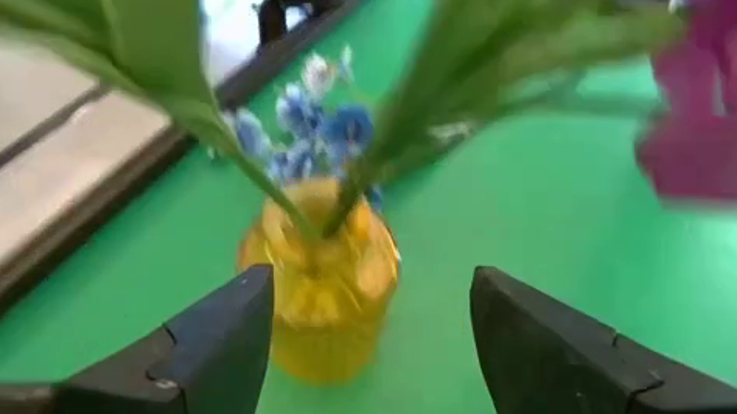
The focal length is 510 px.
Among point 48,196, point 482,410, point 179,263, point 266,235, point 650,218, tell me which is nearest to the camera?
point 266,235

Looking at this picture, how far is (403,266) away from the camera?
0.31 m

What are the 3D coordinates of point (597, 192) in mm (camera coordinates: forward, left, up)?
(360, -157, 10)

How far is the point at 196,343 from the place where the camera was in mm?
67

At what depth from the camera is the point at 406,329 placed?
0.28 m

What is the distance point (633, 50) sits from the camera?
5.16 inches

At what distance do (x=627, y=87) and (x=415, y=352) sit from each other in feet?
1.02

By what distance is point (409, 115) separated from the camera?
0.503 ft

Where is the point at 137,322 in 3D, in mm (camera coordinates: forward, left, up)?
(275, 131, -66)

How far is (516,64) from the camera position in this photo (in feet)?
0.45

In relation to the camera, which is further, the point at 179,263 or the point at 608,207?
the point at 608,207

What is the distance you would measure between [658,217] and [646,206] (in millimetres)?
10

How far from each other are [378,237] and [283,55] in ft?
0.91

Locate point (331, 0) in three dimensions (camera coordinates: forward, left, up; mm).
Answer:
(485, 36, 200)

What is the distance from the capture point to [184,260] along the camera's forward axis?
11.97 inches

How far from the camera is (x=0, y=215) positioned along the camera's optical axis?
4.494ft

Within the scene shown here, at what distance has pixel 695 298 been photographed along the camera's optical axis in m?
0.31

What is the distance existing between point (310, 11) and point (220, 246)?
0.28 meters

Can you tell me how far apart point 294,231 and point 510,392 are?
0.426 feet

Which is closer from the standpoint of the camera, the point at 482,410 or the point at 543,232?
the point at 482,410

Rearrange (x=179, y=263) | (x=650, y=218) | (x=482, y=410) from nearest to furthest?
(x=482, y=410), (x=179, y=263), (x=650, y=218)

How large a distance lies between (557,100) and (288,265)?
309 mm

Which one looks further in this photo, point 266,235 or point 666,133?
point 266,235
